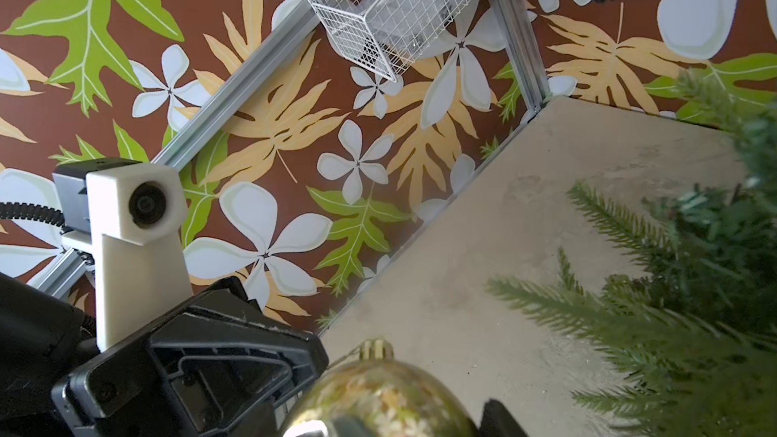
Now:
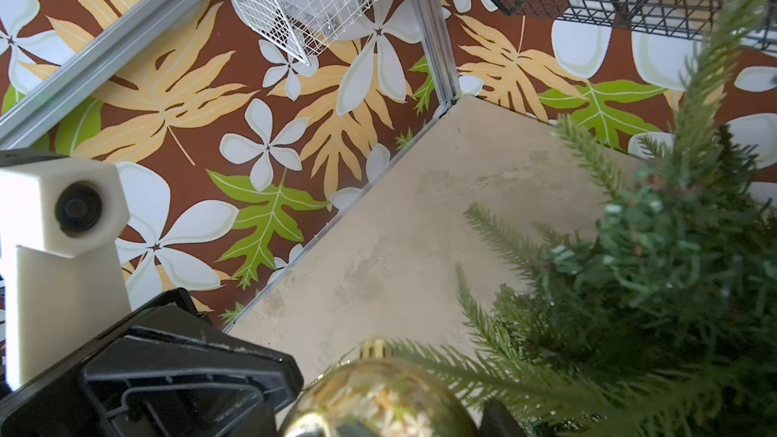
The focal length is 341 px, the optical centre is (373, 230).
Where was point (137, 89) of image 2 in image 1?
[254, 120]
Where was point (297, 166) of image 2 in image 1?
[384, 180]
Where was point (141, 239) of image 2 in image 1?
[254, 248]
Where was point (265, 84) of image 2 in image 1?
[356, 106]
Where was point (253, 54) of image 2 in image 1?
[345, 80]
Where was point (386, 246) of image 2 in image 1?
[473, 255]
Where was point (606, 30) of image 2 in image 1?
out of view
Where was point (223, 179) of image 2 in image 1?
[320, 194]
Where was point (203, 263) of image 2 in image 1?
[303, 271]
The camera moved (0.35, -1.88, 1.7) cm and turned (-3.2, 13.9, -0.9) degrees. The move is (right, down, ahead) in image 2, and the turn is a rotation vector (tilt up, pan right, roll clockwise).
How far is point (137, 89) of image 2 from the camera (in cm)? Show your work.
In image 1: (254, 120)
Lens distortion: small, but non-square pixels can throw off triangulation
Estimated depth ≈ 43.2 cm
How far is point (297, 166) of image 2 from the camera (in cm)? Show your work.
In image 1: (384, 180)
Lens distortion: small
Without the rotation = (384, 180) rotated by (3.2, -13.9, 0.9) degrees = (301, 158)
Parallax in y = 158 - 166 = -8 px, too small to triangulate
Estimated depth ≈ 62.8 cm
